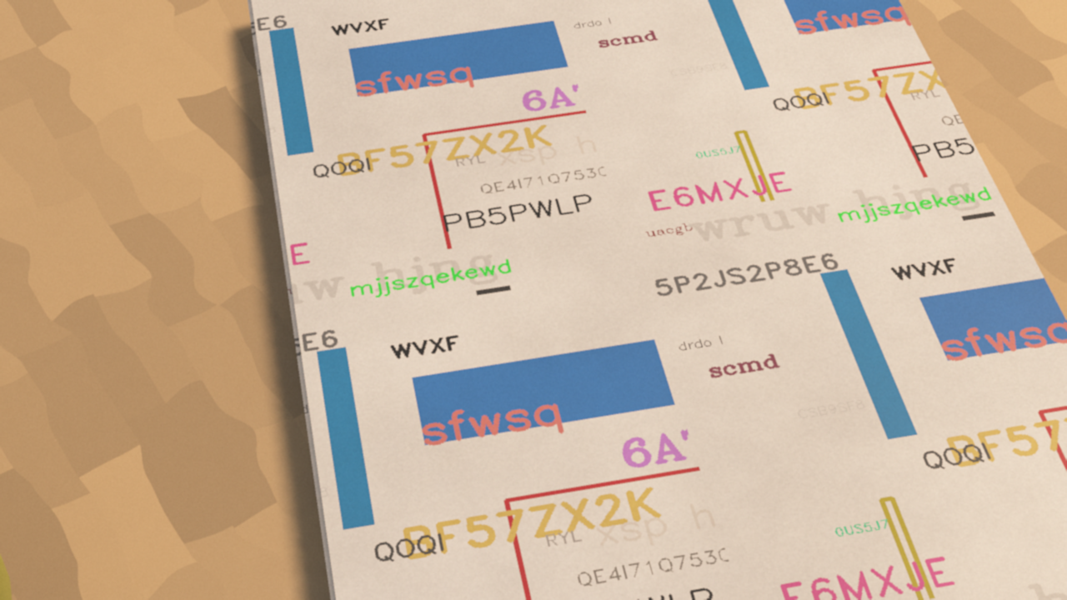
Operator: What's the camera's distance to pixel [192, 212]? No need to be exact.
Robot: 45 cm.
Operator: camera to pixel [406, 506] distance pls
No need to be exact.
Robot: 38 cm.
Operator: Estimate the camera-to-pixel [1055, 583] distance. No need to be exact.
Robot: 36 cm.
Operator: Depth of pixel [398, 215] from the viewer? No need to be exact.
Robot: 44 cm.
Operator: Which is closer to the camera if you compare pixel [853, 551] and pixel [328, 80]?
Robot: Pixel [853, 551].
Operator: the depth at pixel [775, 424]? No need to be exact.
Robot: 39 cm.
